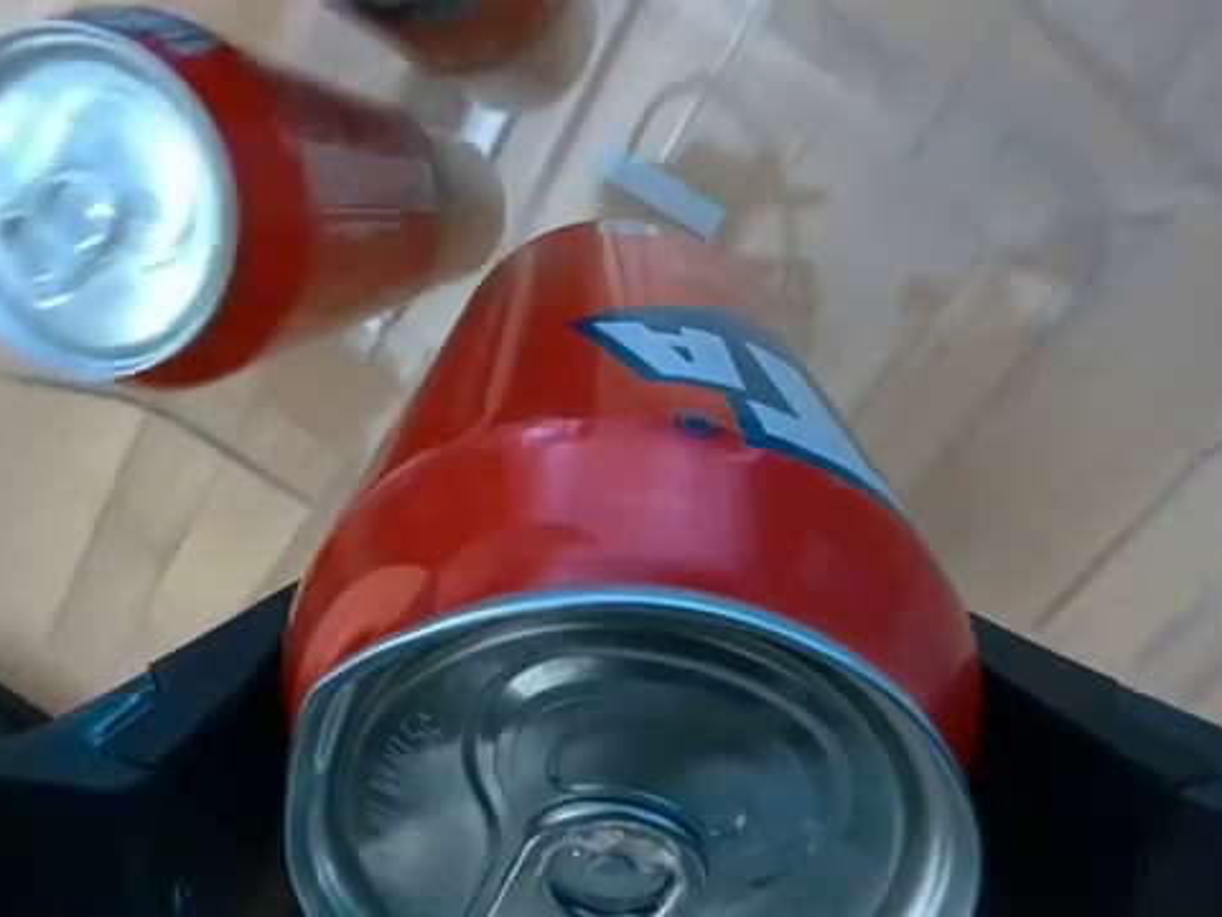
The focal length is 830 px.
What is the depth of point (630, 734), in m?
0.069
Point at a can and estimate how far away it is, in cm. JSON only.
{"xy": [630, 661], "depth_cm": 6.5}
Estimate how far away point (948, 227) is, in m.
0.214
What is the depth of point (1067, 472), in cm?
22.8
